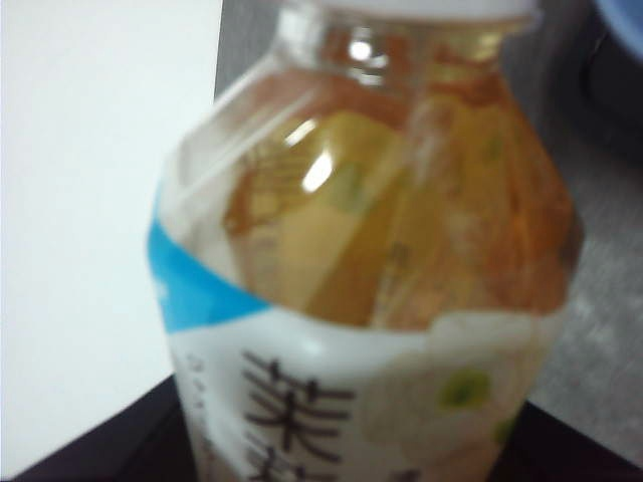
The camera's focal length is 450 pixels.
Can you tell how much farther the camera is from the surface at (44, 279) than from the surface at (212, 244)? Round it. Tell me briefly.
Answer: by 35 cm
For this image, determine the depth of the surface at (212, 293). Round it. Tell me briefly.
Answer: Roughly 24 cm.
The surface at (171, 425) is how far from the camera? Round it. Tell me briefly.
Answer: Estimated at 8 cm.
